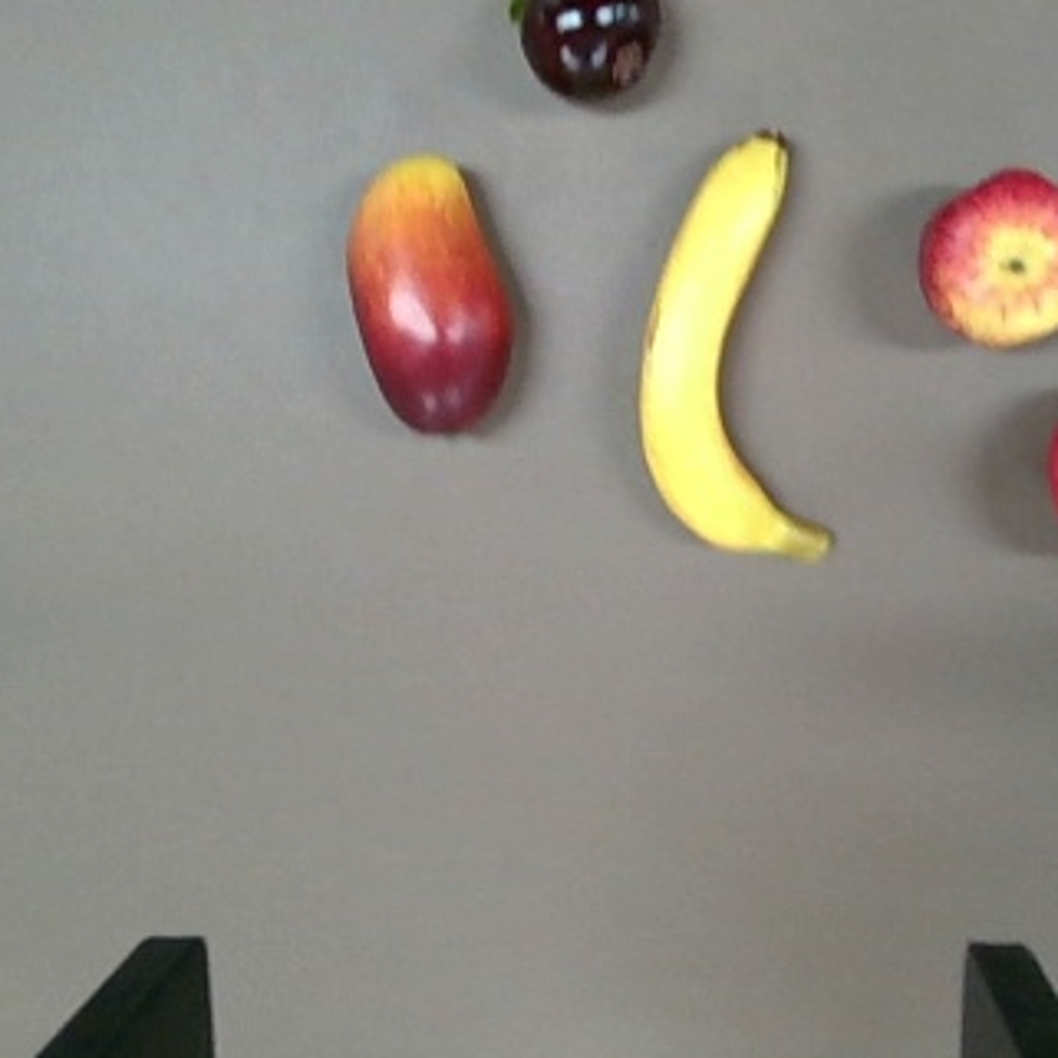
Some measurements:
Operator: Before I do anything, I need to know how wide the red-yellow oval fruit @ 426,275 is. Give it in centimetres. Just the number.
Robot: 6.4
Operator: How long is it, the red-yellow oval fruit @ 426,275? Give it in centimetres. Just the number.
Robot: 11.5
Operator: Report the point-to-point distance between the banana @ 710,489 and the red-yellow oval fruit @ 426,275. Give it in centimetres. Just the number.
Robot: 15.4
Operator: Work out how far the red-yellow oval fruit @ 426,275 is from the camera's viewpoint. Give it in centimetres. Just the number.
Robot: 54.5
